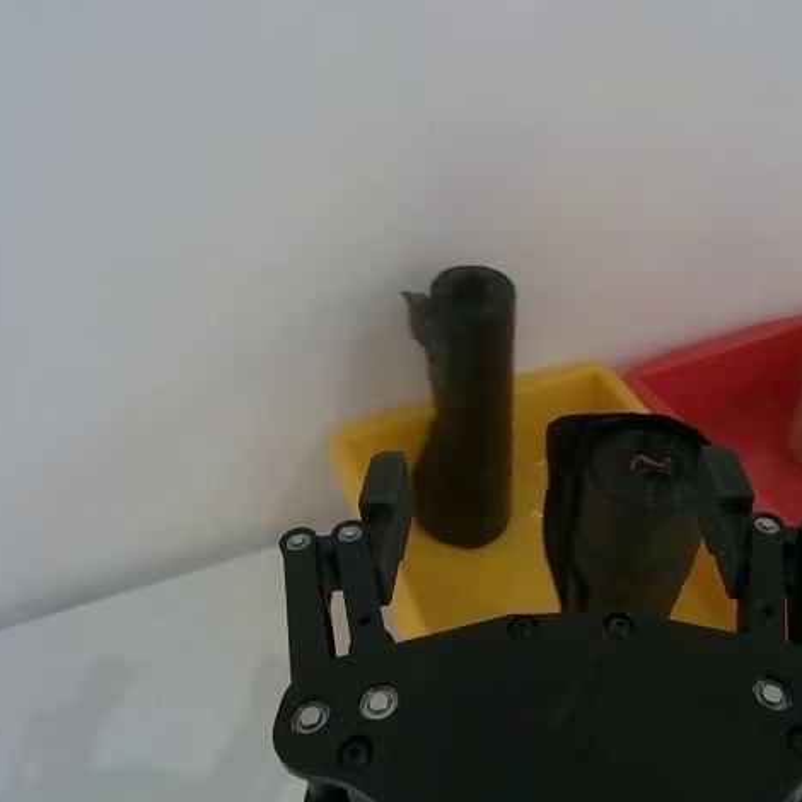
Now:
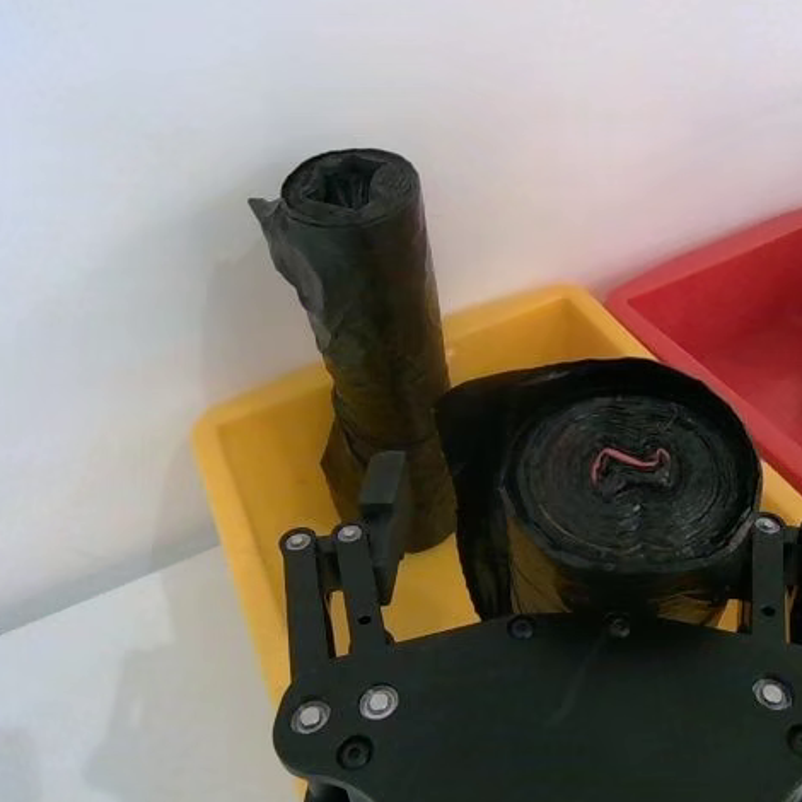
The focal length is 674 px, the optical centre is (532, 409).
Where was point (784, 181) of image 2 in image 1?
[762, 300]
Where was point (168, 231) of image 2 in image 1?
[343, 307]
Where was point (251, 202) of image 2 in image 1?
[403, 294]
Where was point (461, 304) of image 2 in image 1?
[521, 370]
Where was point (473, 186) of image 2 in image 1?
[540, 291]
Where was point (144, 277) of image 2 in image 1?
[321, 335]
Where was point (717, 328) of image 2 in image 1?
[706, 405]
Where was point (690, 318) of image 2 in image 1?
[685, 395]
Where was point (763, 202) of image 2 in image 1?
[746, 314]
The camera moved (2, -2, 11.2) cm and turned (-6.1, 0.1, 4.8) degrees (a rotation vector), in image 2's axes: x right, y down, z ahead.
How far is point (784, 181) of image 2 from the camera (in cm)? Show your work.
In image 1: (762, 300)
Lens distortion: small
Corrected for the turn = (762, 300) rotated by (6.1, -0.1, -4.8) degrees = (753, 205)
Shift in x = 753 − 784 = -31 px
Pixels from centre = 753 − 532 = 221 px
Depth = (focal length × move right − pixels from centre × move ahead) ÷ shift = (674 × 2 − 221 × 11.2) ÷ (-31) = (1348 − 2475.2) ÷ (-31) = -1127.2 ÷ (-31) = 36.4 cm
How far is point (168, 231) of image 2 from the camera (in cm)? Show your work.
In image 1: (343, 307)
Lens distortion: small
Corrected for the turn = (343, 307) rotated by (6.1, -0.1, -4.8) degrees = (327, 249)
Shift in x = 327 − 168 = 159 px
Pixels from centre = 327 − 532 = -205 px
Depth = (focal length × move right − pixels from centre × move ahead) ÷ shift = (674 × 2 − (-205) × 11.2) ÷ 159 = (1348 − (-2296)) ÷ 159 = 3644 ÷ 159 = 22.9 cm
